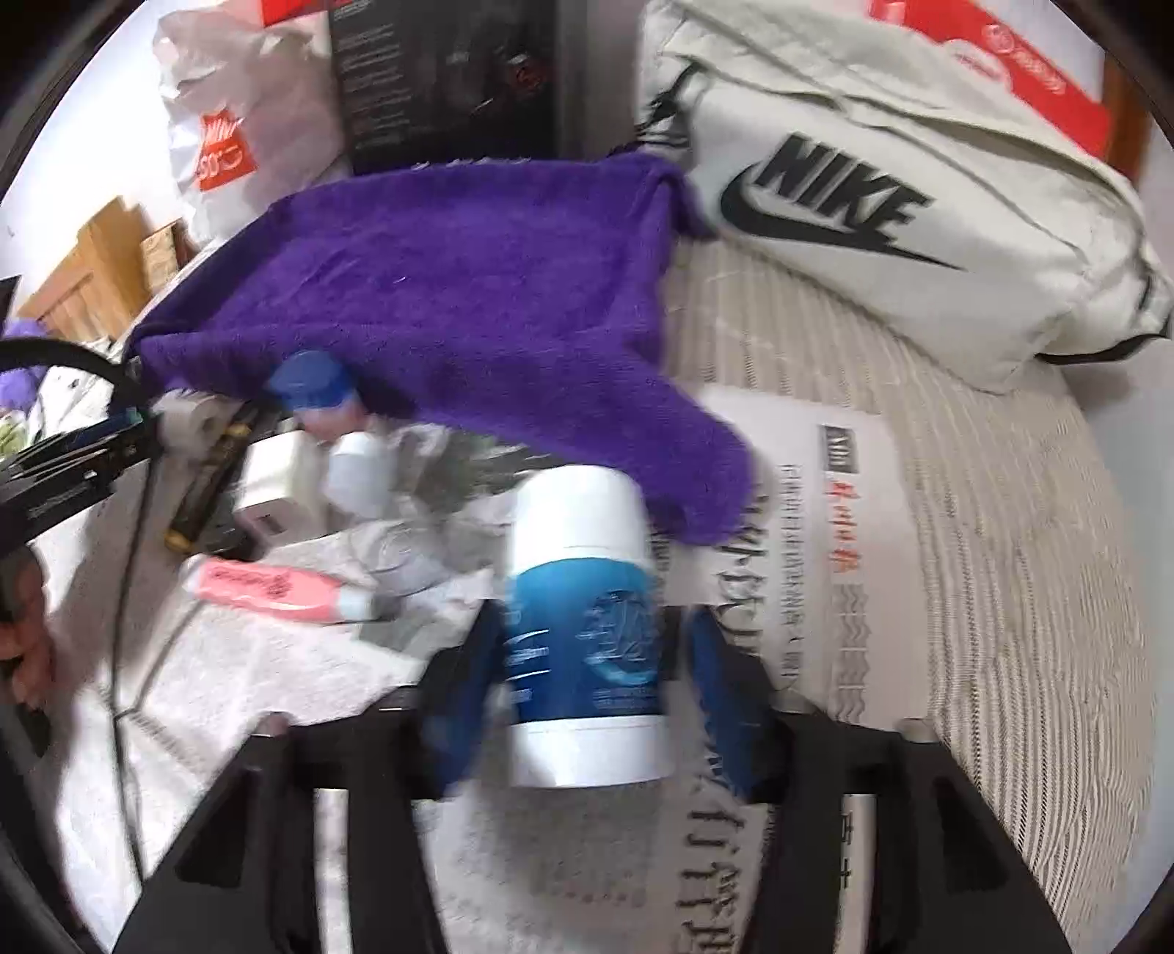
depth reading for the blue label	9 cm
